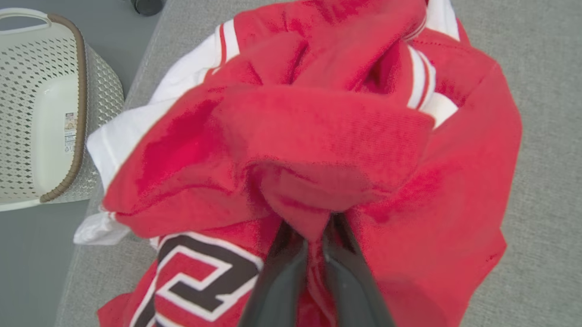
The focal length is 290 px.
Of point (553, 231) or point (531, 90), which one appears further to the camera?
point (531, 90)

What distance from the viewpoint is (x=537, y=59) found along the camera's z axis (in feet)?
0.589

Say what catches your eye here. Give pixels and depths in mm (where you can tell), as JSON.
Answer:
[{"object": "white perforated basket", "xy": [13, 110], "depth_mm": 602}, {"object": "garment", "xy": [328, 127]}]

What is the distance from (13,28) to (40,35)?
0.142ft

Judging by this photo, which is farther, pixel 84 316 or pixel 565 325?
pixel 84 316

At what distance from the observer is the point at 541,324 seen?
143 millimetres

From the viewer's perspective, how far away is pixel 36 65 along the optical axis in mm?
615

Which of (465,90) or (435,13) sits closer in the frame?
(465,90)

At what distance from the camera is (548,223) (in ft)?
0.505

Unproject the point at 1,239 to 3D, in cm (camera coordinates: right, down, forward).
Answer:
(-54.5, 14.3, 57.4)

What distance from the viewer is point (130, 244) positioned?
19.6cm

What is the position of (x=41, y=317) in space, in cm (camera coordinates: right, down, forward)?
(-45.4, 28.0, 53.9)

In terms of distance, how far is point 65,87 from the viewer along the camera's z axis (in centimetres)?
65.1

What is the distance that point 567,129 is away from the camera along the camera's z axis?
165mm

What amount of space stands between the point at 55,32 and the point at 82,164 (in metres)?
0.268

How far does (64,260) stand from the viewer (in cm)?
55.9

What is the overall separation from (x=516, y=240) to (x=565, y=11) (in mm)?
168
